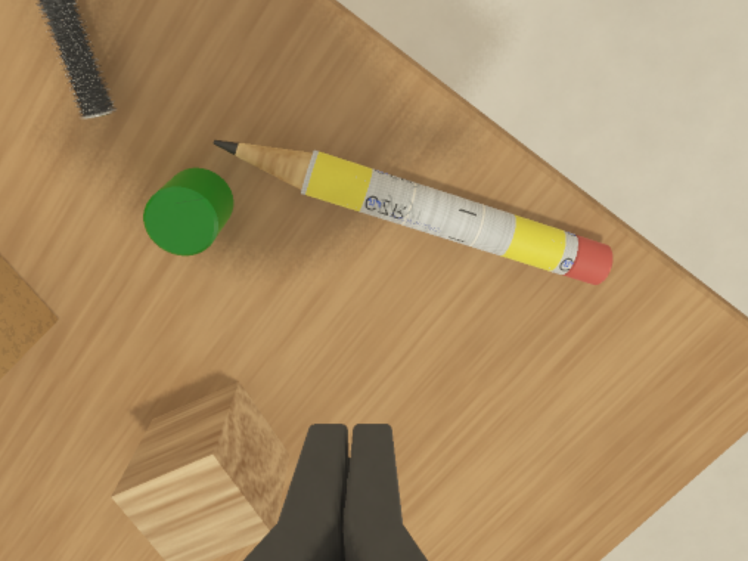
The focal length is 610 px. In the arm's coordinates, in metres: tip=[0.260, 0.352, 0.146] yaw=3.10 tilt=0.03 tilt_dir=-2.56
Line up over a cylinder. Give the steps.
Cylinder: at (189, 211)
Going straight down, the gripper lands at: (366, 241)
Error right in the image ≈ -0.055 m
Error up in the image ≈ 0.022 m
Image right, in the arm's axes = (cos(yaw), sin(yaw)) = (cos(3.10), sin(3.10)) = (-0.999, 0.042)
Image up, in the arm's axes = (-sin(yaw), cos(yaw)) = (-0.042, -0.999)
Move = error right × image right + error up × image up = -0.055 × (-0.999, 0.042) + 0.022 × (-0.042, -0.999) = (0.054, -0.024) m
Target = tip + move = (0.260, 0.352) + (0.054, -0.024) = (0.314, 0.328) m
Length of the move = √(0.054² + (-0.024)²) = 0.059 m
Lined up before moving (within 0.02 m)? 0.059 ≥ 0.02, so no
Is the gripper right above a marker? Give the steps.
Marker: at (431, 211)
Going straight down, the gripper lands at: (366, 241)
Error right in the image ≈ 0.021 m
Error up in the image ≈ 0.017 m
Image right, in the arm's axes = (cos(yaw), sin(yaw)) = (cos(3.10), sin(3.10)) = (-0.999, 0.042)
Image up, in the arm's axes = (-sin(yaw), cos(yaw)) = (-0.042, -0.999)
Move = error right × image right + error up × image up = 0.021 × (-0.999, 0.042) + 0.017 × (-0.042, -0.999) = (-0.022, -0.016) m
Target = tip + move = (0.260, 0.352) + (-0.022, -0.016) = (0.238, 0.336) m
Length of the move = √((-0.022)² + (-0.016)²) = 0.027 m
Lined up (within 0.02 m)? 0.027 ≥ 0.02, so no
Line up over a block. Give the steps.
Block: at (205, 479)
Going straight down, the gripper lands at: (366, 241)
Error right in the image ≈ -0.056 m
Error up in the image ≈ -0.069 m
Image right, in the arm's axes = (cos(yaw), sin(yaw)) = (cos(3.10), sin(3.10)) = (-0.999, 0.042)
Image up, in the arm's axes = (-sin(yaw), cos(yaw)) = (-0.042, -0.999)
Move = error right × image right + error up × image up = -0.056 × (-0.999, 0.042) + (-0.069) × (-0.042, -0.999) = (0.059, 0.067) m
Target = tip + move = (0.260, 0.352) + (0.059, 0.067) = (0.319, 0.419) m
Length of the move = √(0.059² + 0.067²) = 0.089 m
Lined up before moving (within 0.02 m)? 0.089 ≥ 0.02, so no
